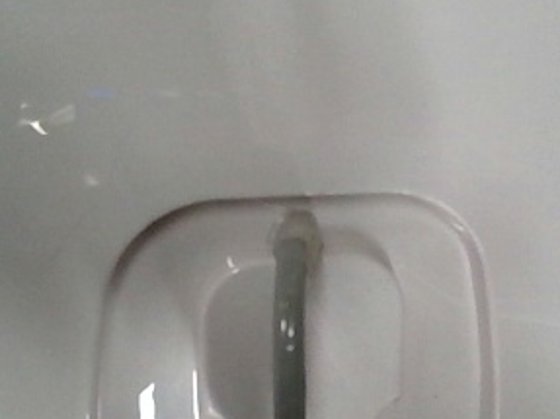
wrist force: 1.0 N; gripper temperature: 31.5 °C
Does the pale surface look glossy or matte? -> Glossy, with bright reflections
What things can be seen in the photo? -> A pale glossy surface with a rounded recess, and a grey tube-like piece
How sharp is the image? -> Rather soft and grainy
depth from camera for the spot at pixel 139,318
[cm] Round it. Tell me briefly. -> It's about 18 cm away.
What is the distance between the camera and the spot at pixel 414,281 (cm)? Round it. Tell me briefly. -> About 19 cm from the camera.
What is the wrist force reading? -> 1.0 N
